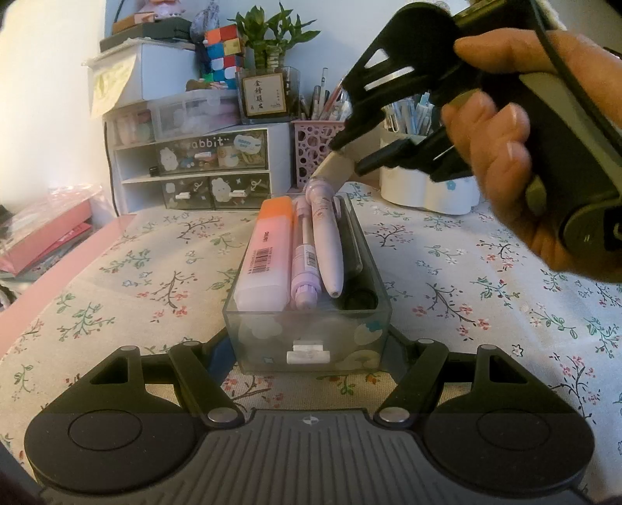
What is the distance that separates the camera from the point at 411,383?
0.071 metres

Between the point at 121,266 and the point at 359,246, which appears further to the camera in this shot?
the point at 121,266

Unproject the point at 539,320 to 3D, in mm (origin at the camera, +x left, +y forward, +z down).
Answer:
(-161, 155, 41)

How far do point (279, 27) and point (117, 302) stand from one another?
0.394 metres

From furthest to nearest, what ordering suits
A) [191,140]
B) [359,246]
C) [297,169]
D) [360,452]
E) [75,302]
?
[297,169] > [191,140] > [75,302] > [359,246] > [360,452]

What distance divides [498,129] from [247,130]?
25.6 cm

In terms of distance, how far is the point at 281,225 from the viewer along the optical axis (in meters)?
0.163

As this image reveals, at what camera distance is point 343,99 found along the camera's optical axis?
34.3 centimetres

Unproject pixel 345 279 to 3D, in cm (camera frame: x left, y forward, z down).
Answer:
(-1.5, 12.7, 0.8)

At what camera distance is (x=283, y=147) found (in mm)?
345

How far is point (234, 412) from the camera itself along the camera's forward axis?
0.061 m

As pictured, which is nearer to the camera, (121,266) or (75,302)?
(75,302)

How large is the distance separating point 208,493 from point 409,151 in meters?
0.217

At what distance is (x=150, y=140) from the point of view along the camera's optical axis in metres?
0.284

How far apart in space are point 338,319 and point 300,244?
4.9 cm

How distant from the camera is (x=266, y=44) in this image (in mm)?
301

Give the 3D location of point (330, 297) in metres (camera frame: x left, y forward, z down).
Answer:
(-0.008, 0.119, 0.015)

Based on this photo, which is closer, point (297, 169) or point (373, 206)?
point (373, 206)

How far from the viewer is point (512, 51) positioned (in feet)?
0.216

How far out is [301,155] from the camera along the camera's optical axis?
383mm

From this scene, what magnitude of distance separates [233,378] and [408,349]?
8.7 cm

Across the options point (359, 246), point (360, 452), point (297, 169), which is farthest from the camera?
point (297, 169)

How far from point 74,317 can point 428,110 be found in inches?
15.18
